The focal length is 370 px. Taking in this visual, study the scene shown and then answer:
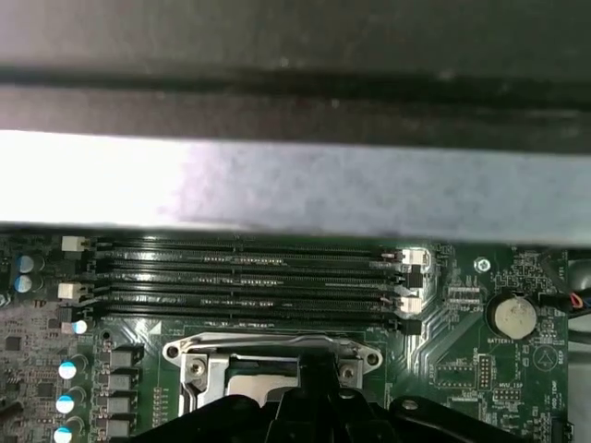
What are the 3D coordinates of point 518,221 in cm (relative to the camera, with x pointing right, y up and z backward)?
(5.4, 0.1, -8.8)

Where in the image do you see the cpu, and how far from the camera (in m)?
(259, 378), 0.164 m

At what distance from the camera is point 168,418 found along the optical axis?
16.9 centimetres

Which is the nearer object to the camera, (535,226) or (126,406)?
(535,226)

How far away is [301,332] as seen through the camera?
0.171 meters

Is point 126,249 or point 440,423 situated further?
point 126,249

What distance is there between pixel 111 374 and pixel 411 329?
0.135 meters

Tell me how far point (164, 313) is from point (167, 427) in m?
0.084

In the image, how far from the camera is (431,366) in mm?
174

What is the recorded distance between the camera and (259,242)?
0.567ft

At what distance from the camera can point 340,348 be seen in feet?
0.556

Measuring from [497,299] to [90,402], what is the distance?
197 millimetres

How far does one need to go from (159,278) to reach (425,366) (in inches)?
5.22

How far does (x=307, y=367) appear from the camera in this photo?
0.136m

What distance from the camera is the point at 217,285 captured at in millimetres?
171

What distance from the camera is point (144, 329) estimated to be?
0.561 feet

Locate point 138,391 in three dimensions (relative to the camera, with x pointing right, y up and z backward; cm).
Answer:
(-7.2, -7.8, -17.0)
